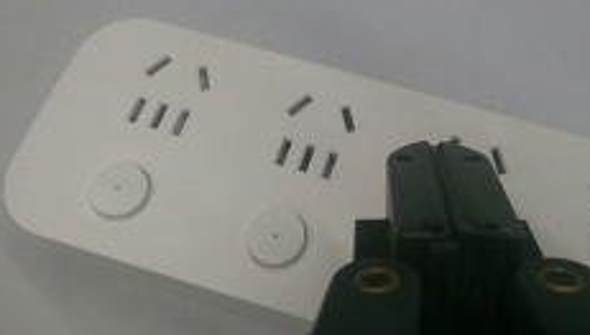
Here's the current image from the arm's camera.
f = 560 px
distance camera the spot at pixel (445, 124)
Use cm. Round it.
~15 cm
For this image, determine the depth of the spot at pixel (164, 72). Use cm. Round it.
~16 cm
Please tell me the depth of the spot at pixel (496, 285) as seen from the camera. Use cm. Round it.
~7 cm
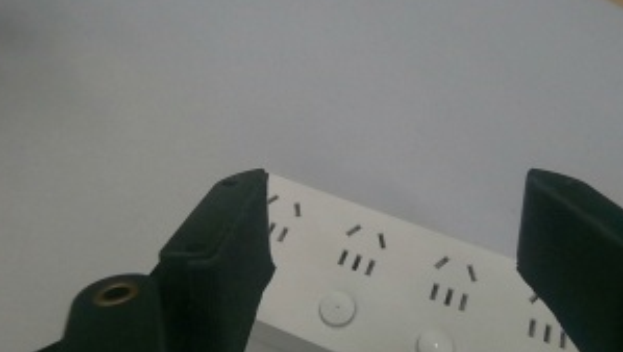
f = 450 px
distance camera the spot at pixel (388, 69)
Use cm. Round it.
~31 cm
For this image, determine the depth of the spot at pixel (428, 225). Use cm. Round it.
~24 cm
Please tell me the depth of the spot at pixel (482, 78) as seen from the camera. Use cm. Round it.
~31 cm
